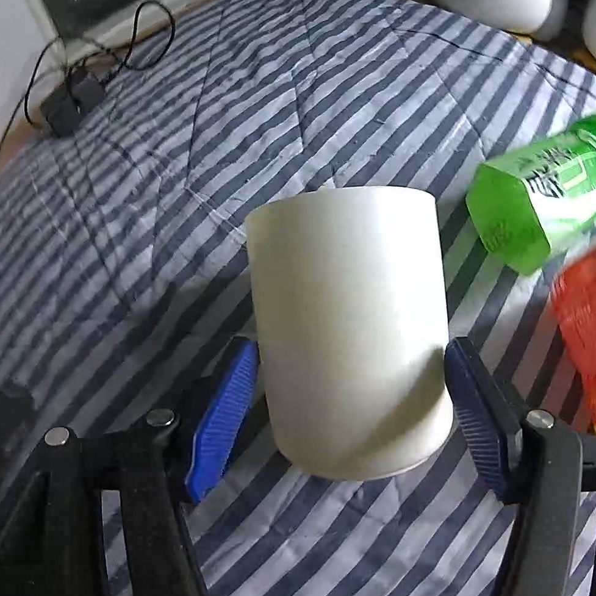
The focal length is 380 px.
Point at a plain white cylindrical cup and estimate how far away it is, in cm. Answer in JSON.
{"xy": [348, 284], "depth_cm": 10.9}
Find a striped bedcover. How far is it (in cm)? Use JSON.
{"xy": [104, 290], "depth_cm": 19.9}
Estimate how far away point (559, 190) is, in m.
0.15
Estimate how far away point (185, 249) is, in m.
0.21
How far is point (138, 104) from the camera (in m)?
0.29
